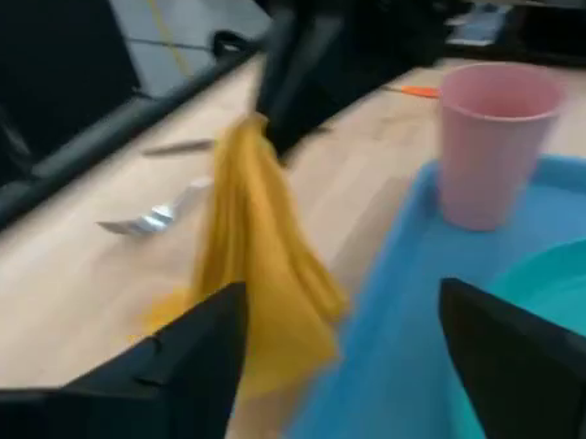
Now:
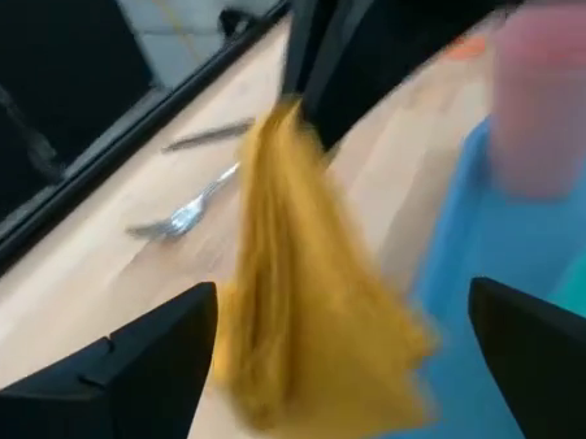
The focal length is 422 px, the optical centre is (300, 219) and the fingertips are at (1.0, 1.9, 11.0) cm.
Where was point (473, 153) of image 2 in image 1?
[423, 184]
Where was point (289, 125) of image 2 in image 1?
[256, 135]
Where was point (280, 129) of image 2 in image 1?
[248, 138]
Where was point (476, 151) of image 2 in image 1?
[425, 182]
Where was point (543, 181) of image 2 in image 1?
[479, 212]
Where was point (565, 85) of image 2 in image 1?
[496, 129]
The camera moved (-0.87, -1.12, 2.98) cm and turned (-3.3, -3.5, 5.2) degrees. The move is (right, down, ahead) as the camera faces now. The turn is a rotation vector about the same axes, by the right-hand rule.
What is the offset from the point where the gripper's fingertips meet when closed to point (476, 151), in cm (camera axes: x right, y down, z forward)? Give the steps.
Match in image 1: (425, 182)
Lens distortion: small
Without the rotation = (425, 182) rotated by (3.3, 3.5, -5.2) degrees = (450, 144)
Parallax in x = 450 - 476 = -26 px
Pixels from centre = 450 - 300 = 150 px
Depth = (focal length × move right - pixels from centre × move ahead) / parallax = (422 × (-0.87) - 150 × 2.98) / (-26) = (-367.14 - 447) / (-26) = -814.14 / (-26) = 31.3 cm
Right of the camera = (x - centre x) × depth / focal length = (476 - 300) × 31.3 / 422 = 13.1 cm
Down from the camera = (y - centre y) × depth / focal length = (151 - 219) × 31.3 / 422 = -5.0 cm
Offset = (right, down, depth) - fingertips = (13.1, -5.0, 31.3) - (1.0, 1.9, 11.0) = (12.1, -6.9, 20.3) cm
Would closing now pinch that exact spot? no
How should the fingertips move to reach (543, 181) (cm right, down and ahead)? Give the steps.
Match in image 1: (479, 212)
Lens distortion: small
Without the rotation = (479, 212) rotated by (3.3, 3.5, -5.2) degrees = (508, 169)
Parallax in x = 508 - 543 = -35 px
Pixels from centre = 508 - 300 = 208 px
Depth = (focal length × move right - pixels from centre × move ahead) / parallax = (422 × (-0.87) - 208 × 2.98) / (-35) = (-367.14 - 619.84) / (-35) = -986.98 / (-35) = 28.2 cm
Right of the camera ≈ 16.4 cm
Down from the camera ≈ -2.6 cm
Offset = (right, down, depth) - fingertips = (16.4, -2.6, 28.2) - (1.0, 1.9, 11.0) = (15.4, -4.5, 17.2) cm
Would closing now pinch that exact spot? no
